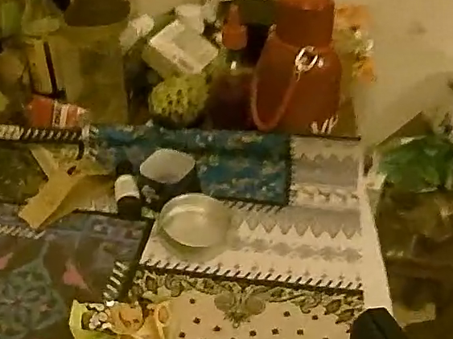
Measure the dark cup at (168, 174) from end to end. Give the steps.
Actual size ≈ 6.5 cm
Opposite edges: (139, 187), (196, 163)
Size in the image = √((196 - 139)² + (187 - 163)²) = 62 px
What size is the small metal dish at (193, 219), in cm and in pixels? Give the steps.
Actual size ≈ 7.2 cm
Opposite edges: (160, 211), (228, 234)
Size in the image = √((228 - 160)² + (234 - 211)²) = 72 px
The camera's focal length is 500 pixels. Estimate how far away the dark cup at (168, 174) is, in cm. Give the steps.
Distance = focal length · actual size / size in the image = 500 · 6.5 / 62 = 52.4 cm
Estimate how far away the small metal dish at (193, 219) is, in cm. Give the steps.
Distance = focal length · actual size / size in the image = 500 · 7.2 / 72 = 50.0 cm
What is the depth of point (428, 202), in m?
0.72
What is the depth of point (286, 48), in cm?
50.8
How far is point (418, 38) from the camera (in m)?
0.76
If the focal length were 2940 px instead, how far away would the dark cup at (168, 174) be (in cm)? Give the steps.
Distance = focal length · actual size / size in the image = 2940 · 6.5 / 62 = 308.2 cm
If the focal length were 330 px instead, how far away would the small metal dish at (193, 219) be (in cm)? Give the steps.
Distance = focal length · actual size / size in the image = 330 · 7.2 / 72 = 33.0 cm
